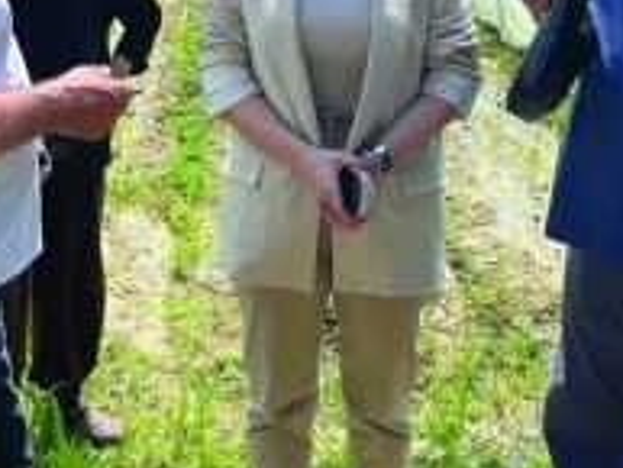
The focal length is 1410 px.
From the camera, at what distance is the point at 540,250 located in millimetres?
5596

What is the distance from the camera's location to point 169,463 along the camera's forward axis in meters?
3.92

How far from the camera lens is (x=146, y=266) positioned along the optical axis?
5422mm

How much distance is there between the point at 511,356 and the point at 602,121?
2.38 meters

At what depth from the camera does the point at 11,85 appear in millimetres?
2043

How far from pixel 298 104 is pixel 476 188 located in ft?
11.9

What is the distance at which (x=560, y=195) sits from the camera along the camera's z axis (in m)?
2.49

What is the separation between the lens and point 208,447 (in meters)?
3.94

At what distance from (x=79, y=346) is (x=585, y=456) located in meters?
1.74

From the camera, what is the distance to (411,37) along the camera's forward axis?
258 cm

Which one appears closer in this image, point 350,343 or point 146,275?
point 350,343

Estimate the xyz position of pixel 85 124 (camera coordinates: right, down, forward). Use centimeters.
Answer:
(-32, -16, 201)

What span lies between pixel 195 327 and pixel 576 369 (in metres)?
2.50

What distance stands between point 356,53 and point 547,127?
4.27 m

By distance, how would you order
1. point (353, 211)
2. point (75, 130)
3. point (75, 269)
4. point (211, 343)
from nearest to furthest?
point (75, 130) → point (353, 211) → point (75, 269) → point (211, 343)

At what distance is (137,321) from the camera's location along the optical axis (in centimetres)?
500

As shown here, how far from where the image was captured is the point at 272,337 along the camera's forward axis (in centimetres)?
269

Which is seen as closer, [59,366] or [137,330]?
[59,366]

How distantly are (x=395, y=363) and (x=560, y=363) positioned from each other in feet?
1.05

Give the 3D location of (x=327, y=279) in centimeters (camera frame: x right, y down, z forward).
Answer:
(3, 8, 268)

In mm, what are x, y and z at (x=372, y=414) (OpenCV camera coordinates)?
(120, 348, 2767)

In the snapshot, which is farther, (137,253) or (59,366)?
(137,253)

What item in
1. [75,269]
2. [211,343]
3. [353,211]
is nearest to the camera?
[353,211]
